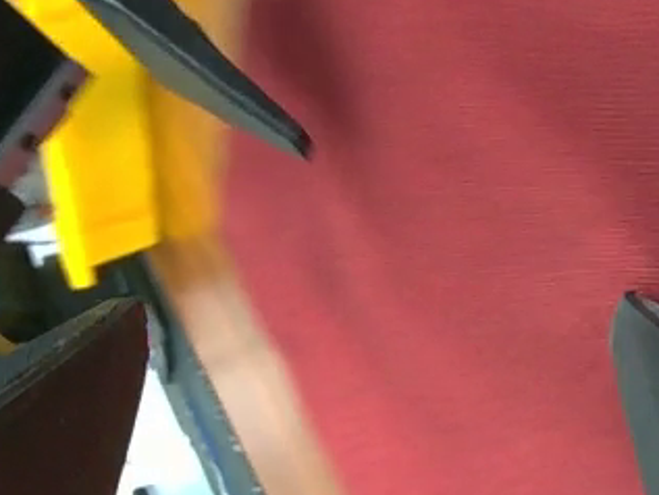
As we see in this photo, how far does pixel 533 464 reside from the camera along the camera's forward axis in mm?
207

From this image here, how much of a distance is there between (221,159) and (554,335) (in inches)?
9.36

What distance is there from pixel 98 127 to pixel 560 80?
38.1cm

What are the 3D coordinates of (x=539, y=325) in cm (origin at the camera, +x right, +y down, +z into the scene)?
(4.9, 1.8, 19.0)

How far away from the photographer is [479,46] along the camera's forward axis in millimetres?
181

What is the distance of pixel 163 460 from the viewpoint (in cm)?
84.6

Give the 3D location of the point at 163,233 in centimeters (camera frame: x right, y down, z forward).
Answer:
(-11.3, -1.0, 57.1)

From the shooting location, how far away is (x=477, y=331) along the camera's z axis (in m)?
0.22

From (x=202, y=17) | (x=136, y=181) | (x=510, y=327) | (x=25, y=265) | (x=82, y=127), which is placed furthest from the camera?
(x=25, y=265)

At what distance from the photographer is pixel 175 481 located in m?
0.81

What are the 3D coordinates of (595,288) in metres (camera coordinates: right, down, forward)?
(0.055, 0.008, 0.167)

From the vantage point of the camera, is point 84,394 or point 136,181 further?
point 136,181

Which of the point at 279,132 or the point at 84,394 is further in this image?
the point at 279,132

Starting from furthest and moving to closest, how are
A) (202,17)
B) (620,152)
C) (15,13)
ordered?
(202,17)
(15,13)
(620,152)

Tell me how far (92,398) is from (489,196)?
0.11 m

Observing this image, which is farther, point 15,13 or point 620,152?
point 15,13

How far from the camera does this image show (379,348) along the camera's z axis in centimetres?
28.1

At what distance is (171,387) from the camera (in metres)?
0.67

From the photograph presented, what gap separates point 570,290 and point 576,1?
0.06 meters

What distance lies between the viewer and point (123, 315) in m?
0.14

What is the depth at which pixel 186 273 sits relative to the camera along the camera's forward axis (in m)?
0.54

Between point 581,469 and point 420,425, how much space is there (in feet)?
0.27

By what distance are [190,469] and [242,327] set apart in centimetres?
30.7
